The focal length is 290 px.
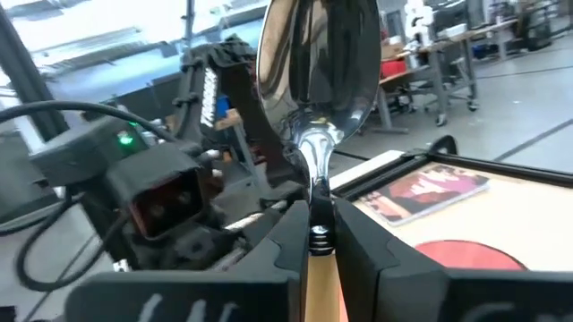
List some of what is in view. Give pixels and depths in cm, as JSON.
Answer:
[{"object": "silver bowl", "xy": [313, 63], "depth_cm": 11.6}]

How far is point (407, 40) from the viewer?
125.64 inches

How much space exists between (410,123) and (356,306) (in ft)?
13.05

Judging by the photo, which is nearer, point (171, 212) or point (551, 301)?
point (551, 301)

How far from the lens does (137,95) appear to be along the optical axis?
12.440 feet

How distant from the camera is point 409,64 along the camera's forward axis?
11.144ft

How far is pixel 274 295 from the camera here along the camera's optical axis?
35 mm

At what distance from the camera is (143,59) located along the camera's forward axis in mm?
4004

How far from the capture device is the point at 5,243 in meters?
4.15

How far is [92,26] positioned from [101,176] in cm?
440.9

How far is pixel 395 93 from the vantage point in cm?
388.4

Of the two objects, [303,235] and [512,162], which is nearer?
[303,235]

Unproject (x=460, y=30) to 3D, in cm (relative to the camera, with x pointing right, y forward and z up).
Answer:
(194.4, 323.1, 148.3)

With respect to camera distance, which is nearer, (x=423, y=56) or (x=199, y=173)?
(x=199, y=173)

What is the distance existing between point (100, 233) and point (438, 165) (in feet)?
2.32

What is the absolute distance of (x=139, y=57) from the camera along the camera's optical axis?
3.99 metres

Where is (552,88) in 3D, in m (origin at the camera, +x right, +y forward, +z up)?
(2.919, 3.164, 0.820)

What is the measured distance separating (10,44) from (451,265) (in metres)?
0.60
